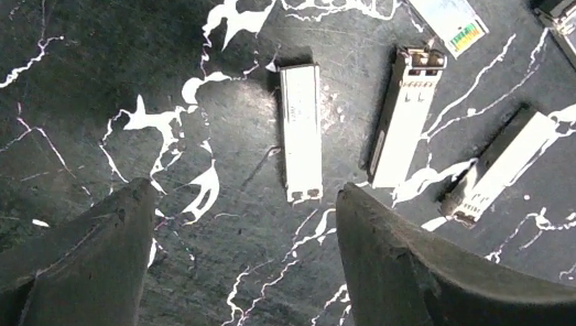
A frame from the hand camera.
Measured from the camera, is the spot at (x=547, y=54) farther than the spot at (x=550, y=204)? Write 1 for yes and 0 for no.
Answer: 0
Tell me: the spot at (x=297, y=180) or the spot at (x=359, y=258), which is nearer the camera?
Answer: spot at (x=359, y=258)
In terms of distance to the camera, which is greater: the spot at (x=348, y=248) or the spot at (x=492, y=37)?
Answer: spot at (x=492, y=37)
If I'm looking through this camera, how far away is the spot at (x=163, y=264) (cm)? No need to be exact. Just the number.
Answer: 21
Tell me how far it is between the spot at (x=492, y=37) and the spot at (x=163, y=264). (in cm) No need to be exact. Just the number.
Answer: 16
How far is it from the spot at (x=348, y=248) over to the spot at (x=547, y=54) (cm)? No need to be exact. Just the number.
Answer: 11
